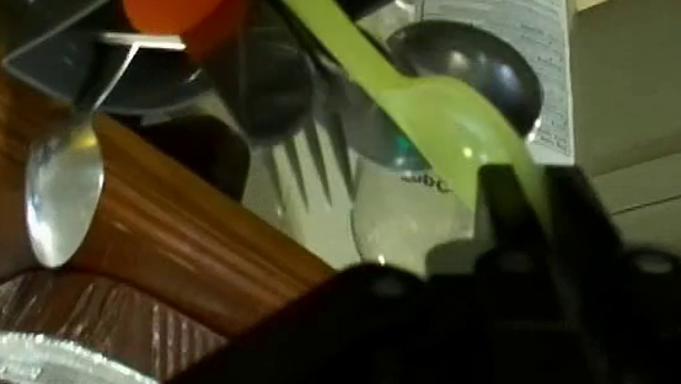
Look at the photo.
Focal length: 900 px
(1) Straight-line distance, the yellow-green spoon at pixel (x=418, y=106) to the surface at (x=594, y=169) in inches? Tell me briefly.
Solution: That's roughly 30.7 in.
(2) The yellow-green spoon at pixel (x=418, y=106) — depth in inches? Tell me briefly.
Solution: Looks like 7.0 in.
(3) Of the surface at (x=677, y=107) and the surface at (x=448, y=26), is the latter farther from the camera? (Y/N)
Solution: N
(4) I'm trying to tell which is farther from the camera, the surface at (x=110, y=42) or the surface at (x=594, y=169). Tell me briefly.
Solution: The surface at (x=594, y=169) sits farther back.
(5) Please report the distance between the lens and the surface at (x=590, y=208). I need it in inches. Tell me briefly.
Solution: Roughly 5.8 in.
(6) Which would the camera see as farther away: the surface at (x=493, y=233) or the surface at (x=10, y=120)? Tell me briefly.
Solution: It would be the surface at (x=10, y=120).
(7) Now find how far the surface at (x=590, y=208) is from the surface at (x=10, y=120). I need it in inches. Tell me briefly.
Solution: Somewhere around 11.2 in.
